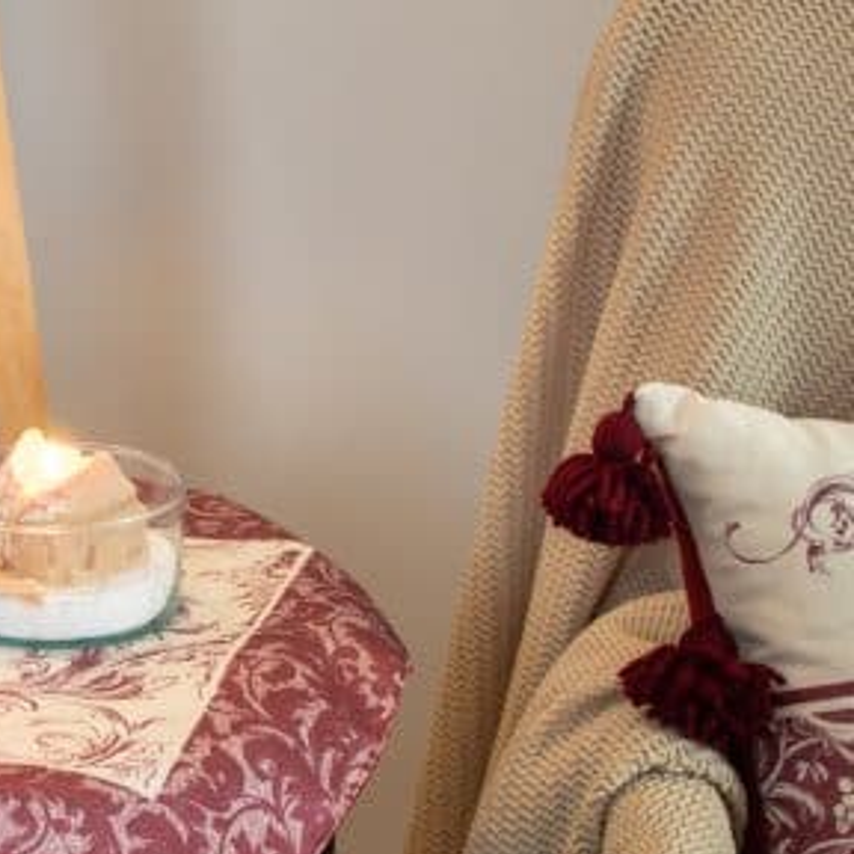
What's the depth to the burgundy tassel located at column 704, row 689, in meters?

Around 1.572 m.

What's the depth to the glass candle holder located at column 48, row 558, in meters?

Around 1.541 m.

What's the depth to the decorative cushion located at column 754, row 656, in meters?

Around 1.592 m.

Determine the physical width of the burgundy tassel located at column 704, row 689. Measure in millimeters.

Around 53 mm.

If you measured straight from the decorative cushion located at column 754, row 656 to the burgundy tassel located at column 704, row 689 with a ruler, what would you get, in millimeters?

Around 38 mm.

